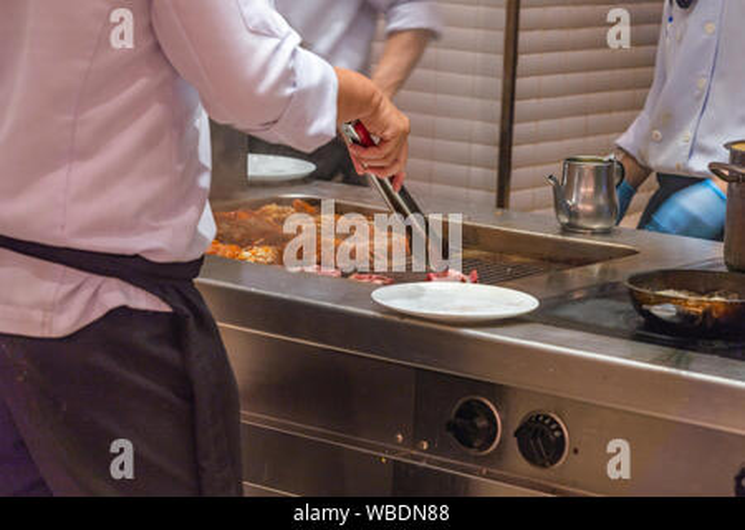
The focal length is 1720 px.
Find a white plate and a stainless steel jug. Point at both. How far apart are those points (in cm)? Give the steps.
White plate: at (456, 302), depth ≈ 275.4 cm
Stainless steel jug: at (588, 194), depth ≈ 323.3 cm
Difference across the image ≈ 33.3 cm
Depth difference = 323.3 - 275.4 = 47.9 cm
Total distance = √(difference across the image² + depth difference²) = √(33.3² + 47.9²) = 58.3 cm
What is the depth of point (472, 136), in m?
4.586
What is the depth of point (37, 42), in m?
2.237
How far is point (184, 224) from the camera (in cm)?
235.1
